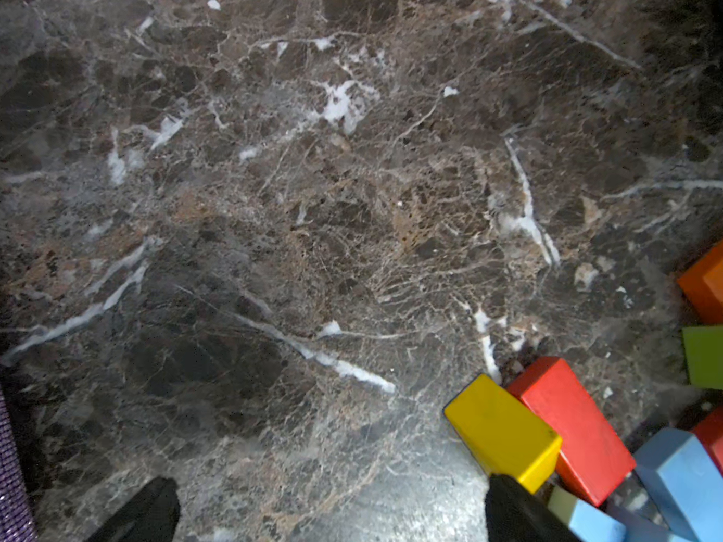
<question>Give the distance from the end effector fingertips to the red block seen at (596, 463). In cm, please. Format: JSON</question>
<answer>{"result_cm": 14.7}</answer>
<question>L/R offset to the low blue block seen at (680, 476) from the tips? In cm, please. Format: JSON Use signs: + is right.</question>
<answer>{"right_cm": 17.0}</answer>
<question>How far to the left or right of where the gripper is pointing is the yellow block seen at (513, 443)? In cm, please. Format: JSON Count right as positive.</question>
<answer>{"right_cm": 8.2}</answer>
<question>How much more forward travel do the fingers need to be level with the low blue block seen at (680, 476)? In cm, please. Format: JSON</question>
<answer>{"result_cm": 5.0}</answer>
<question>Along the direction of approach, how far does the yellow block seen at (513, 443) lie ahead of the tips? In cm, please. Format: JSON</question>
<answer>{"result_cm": 4.6}</answer>
